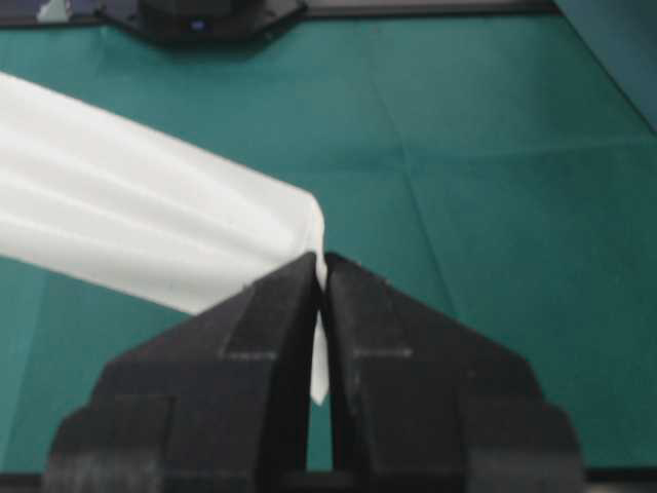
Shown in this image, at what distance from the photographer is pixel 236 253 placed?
16.5 cm

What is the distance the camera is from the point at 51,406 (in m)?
0.335

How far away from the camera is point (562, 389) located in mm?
354

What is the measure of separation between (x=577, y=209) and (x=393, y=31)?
27.5cm

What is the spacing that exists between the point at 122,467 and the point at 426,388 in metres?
0.038

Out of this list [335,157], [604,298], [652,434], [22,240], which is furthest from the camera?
[335,157]

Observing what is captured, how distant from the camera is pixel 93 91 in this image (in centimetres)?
54.1

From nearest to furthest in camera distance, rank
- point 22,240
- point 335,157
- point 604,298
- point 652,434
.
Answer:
point 22,240
point 652,434
point 604,298
point 335,157

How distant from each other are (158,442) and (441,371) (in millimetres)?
37

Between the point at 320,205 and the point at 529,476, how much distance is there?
37.9cm

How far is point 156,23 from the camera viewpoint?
1.982ft

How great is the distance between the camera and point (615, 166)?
0.494 meters

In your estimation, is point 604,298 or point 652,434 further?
point 604,298

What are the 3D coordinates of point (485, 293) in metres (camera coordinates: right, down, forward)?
(0.096, 0.022, 0.400)

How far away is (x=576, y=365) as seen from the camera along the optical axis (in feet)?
1.199

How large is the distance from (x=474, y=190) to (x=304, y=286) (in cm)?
35.5

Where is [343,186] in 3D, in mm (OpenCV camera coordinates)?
(13, -49, 467)

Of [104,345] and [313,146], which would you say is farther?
[313,146]

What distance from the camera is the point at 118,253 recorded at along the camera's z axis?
0.174 meters

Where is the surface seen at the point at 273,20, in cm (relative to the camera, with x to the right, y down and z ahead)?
(-4.7, -21.8, 61.7)

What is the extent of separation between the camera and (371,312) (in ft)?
0.371

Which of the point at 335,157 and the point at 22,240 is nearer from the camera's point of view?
the point at 22,240

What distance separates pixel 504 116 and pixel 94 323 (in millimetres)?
352
